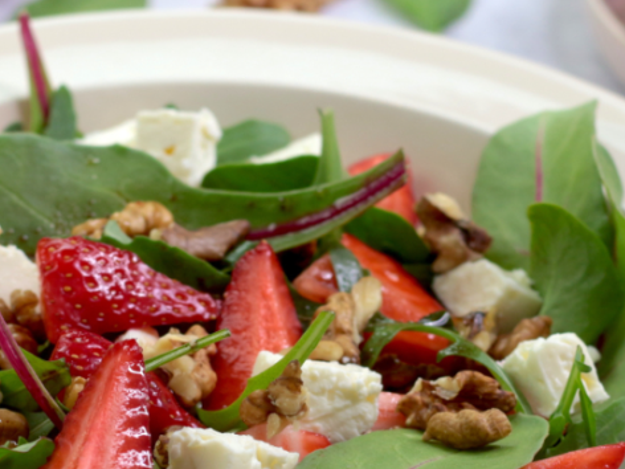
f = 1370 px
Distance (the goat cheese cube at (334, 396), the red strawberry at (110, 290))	4 cm
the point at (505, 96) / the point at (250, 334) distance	10 cm
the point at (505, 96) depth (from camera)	30 cm
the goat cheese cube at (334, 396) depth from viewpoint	23 cm
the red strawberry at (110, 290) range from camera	24 cm
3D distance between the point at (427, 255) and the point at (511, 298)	2 cm
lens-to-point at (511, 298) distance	27 cm
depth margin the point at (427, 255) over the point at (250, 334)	4 cm
